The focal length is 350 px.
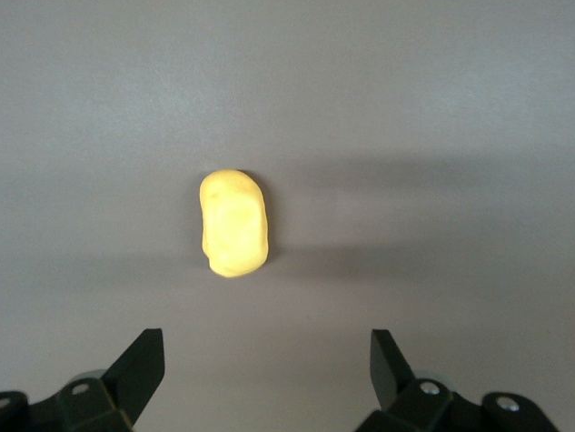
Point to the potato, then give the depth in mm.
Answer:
(234, 223), 270 mm

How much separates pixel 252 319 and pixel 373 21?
0.915 ft

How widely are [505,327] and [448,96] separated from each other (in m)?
0.222

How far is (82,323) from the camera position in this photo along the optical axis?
340mm

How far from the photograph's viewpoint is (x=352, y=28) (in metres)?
0.282

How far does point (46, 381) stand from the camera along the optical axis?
0.353 m

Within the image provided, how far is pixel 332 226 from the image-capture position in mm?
315

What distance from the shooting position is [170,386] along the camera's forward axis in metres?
0.351

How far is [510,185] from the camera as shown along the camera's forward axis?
30.4cm

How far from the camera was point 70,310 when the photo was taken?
1.106 ft

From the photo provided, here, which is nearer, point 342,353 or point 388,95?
point 388,95

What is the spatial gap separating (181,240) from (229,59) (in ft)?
0.529

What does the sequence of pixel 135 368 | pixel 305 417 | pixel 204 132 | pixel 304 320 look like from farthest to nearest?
1. pixel 305 417
2. pixel 304 320
3. pixel 204 132
4. pixel 135 368

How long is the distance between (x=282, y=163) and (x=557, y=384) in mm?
345

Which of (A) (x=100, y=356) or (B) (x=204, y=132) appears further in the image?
(A) (x=100, y=356)

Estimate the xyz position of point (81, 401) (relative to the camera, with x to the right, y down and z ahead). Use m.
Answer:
(-0.058, 0.052, 0.098)

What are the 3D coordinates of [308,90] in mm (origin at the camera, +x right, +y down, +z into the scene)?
(17, -104, 292)

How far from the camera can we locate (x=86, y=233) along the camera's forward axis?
0.321 metres
